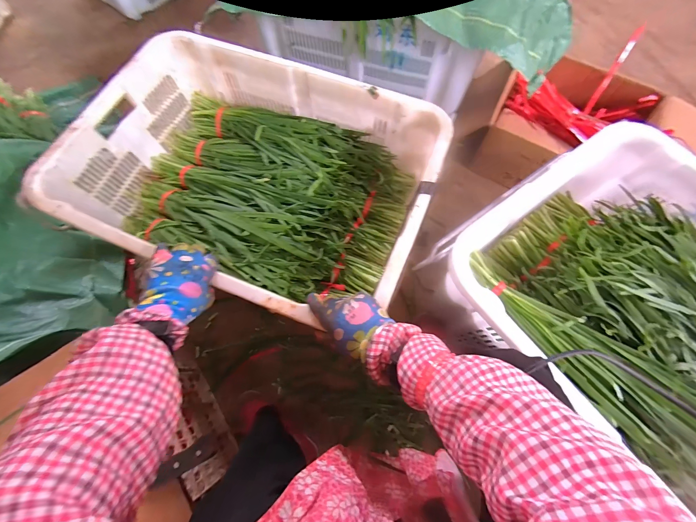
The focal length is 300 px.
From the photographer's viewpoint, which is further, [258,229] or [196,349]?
[196,349]

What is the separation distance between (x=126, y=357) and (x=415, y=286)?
64.5cm

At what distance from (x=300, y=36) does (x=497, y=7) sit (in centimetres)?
47.3

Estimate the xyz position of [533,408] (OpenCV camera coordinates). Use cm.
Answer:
(14.8, 11.7, 23.5)

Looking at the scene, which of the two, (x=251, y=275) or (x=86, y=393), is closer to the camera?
(x=86, y=393)

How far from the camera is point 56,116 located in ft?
3.122

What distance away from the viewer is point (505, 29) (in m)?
0.612

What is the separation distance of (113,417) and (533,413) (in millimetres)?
335

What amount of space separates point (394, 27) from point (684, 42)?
53.74 inches

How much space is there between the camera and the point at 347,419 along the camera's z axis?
685mm

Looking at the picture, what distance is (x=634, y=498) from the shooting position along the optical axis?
18.2cm

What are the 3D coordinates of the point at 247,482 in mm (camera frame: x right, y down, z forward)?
(-110, 243, 324)

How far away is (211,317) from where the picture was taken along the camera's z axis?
2.505 feet

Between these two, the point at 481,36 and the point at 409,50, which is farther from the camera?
the point at 409,50

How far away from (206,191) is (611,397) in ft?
2.738

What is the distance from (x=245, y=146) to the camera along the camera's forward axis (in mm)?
689

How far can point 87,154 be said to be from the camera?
570 millimetres

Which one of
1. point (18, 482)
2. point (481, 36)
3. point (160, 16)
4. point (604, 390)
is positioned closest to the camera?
point (18, 482)

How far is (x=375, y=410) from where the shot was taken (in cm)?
69.1

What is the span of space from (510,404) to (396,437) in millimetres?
517

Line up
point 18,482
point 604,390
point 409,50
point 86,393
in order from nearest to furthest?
point 18,482 < point 86,393 < point 604,390 < point 409,50

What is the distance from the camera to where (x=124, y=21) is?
115.0cm

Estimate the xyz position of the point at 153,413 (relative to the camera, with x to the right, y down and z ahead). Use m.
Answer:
(-0.171, 0.134, 0.260)
